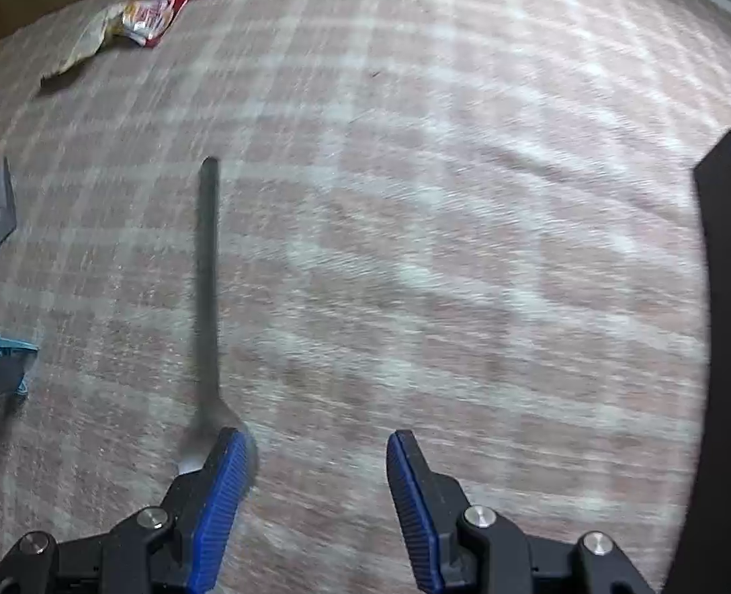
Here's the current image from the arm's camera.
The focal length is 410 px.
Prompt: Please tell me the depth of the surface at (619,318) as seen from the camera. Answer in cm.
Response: 16.2 centimetres from the camera.

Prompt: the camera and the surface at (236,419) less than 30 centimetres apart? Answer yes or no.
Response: yes

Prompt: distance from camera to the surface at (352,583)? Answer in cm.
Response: Maybe 14.2 centimetres.

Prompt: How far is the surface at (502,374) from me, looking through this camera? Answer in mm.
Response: 160 millimetres from the camera.

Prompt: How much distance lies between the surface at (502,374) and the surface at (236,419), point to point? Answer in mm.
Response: 112 millimetres

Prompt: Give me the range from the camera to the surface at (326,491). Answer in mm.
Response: Somewhere near 153 millimetres.

